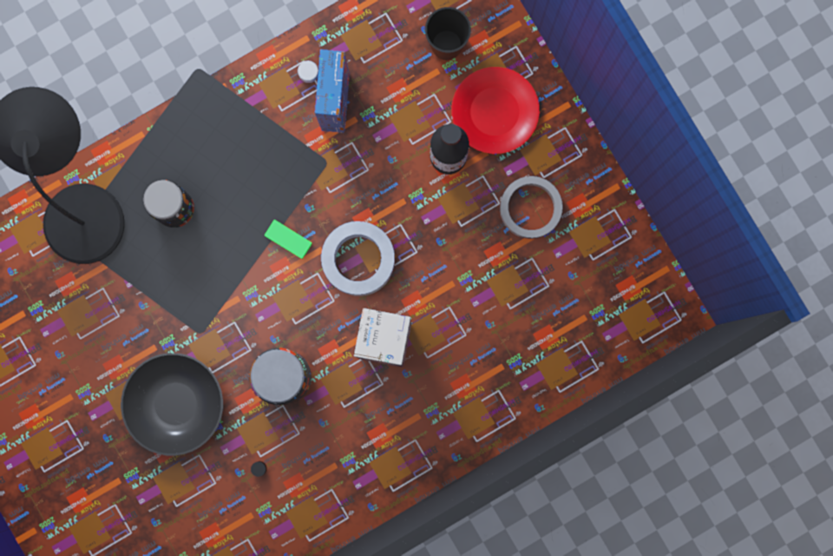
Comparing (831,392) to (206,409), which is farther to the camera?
(831,392)

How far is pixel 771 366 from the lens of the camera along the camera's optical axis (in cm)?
328.5

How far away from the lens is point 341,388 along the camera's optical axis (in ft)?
8.46

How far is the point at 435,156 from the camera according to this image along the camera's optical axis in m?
2.48

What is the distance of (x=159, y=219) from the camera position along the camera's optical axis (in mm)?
2495

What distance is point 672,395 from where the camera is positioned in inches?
129.20

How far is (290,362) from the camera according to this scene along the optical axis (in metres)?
2.45

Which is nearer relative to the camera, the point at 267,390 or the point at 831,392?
the point at 267,390

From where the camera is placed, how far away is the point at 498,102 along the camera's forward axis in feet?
8.56

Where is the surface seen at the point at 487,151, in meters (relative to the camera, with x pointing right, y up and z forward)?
(0.114, 0.204, 2.589)

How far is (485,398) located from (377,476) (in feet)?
0.70

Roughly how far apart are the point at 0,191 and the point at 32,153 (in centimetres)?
108.0

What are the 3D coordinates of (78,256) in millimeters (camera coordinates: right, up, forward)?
(-544, 34, 2577)

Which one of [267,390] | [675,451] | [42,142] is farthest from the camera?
[675,451]

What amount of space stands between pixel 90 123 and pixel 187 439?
1009 mm

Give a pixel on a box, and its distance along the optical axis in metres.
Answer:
(332,90), 2.447 metres

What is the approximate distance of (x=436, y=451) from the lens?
2572 millimetres

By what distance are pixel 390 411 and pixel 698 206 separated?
636 millimetres
